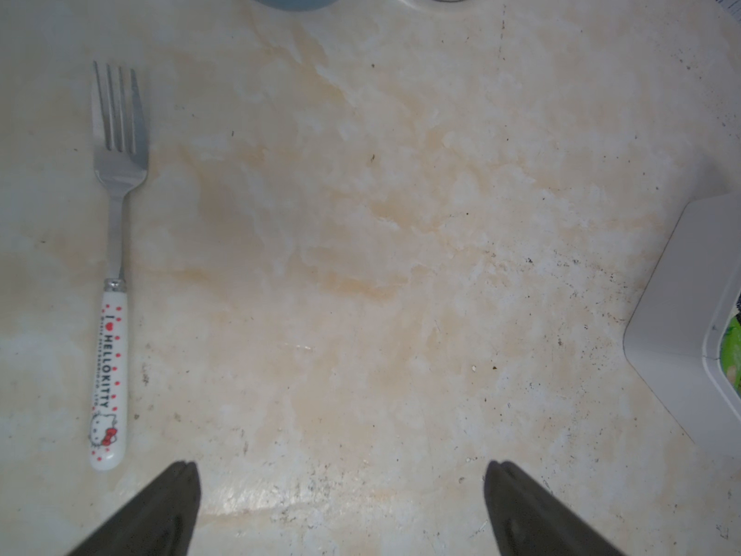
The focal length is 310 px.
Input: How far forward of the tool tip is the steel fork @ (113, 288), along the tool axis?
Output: approx. 7.5 cm
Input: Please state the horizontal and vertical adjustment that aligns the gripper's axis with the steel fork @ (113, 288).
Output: 10.7 cm to the left, 1.6 cm up
